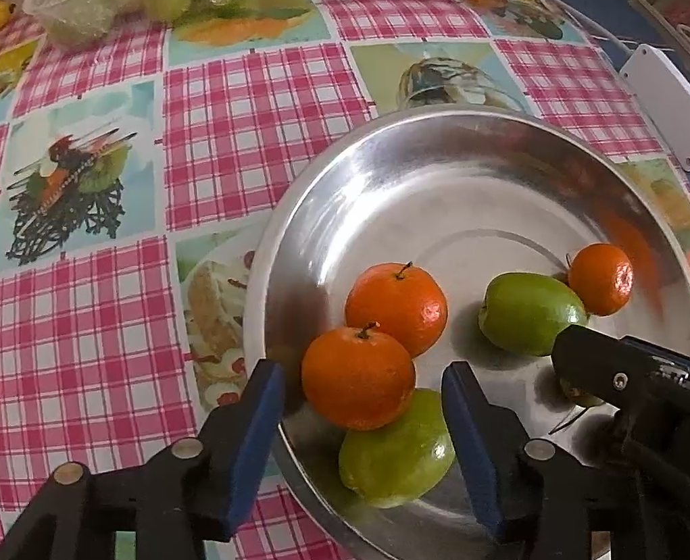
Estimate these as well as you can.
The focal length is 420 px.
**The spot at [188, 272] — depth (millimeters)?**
I'd say 187 mm.

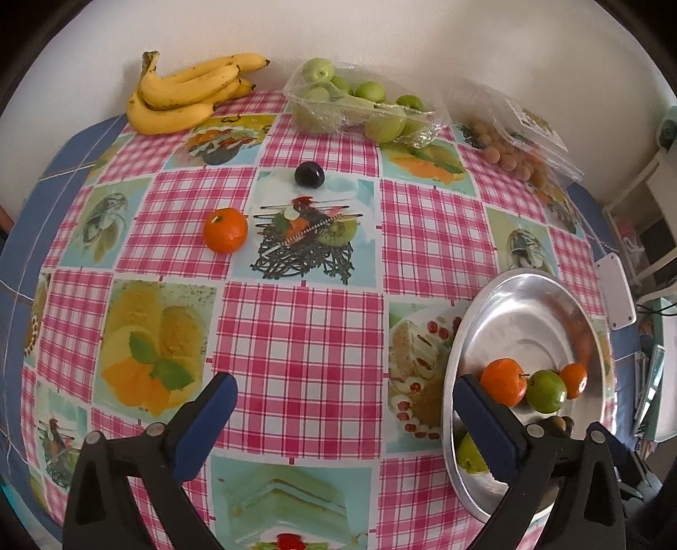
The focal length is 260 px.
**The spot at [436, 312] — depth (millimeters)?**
I'd say 202 mm.

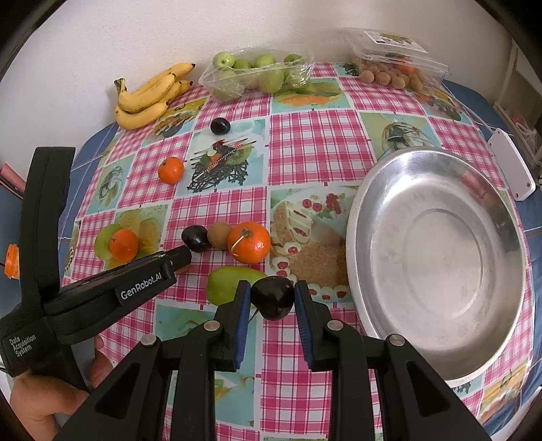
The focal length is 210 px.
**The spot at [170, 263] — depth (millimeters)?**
I'd say 113 mm.

